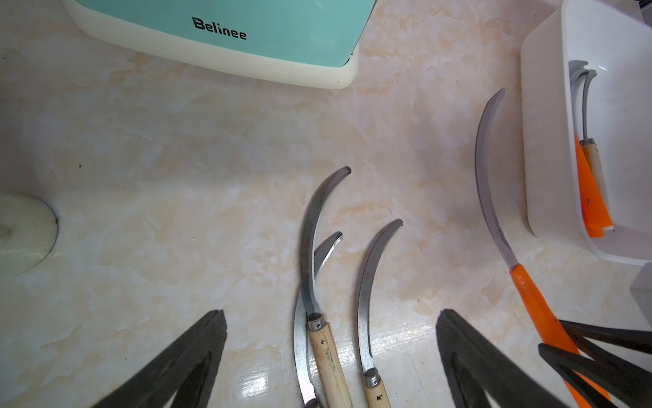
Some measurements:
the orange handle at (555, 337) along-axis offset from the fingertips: 6.4cm.
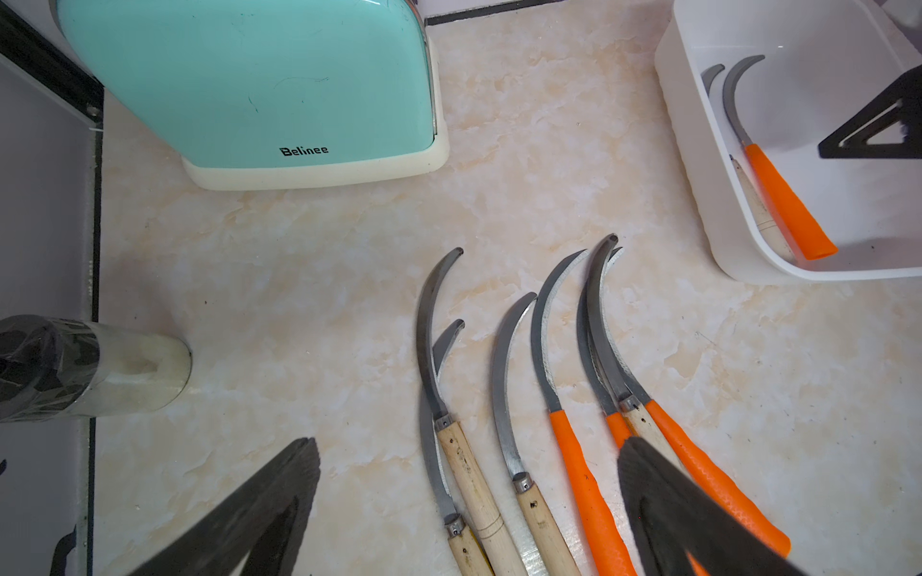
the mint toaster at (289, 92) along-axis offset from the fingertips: 22.3cm.
